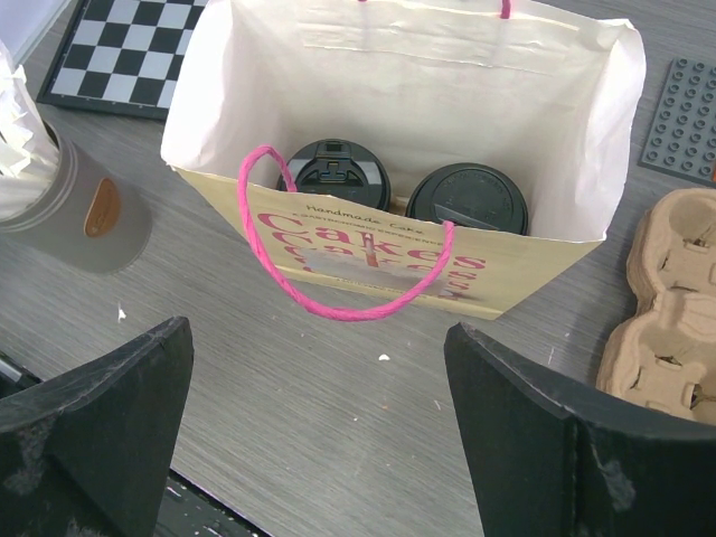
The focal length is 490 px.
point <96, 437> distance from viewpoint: 8.5 cm
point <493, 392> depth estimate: 11.0 cm
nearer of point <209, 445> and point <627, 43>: Point <627, 43>
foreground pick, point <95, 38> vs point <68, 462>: Point <68, 462>
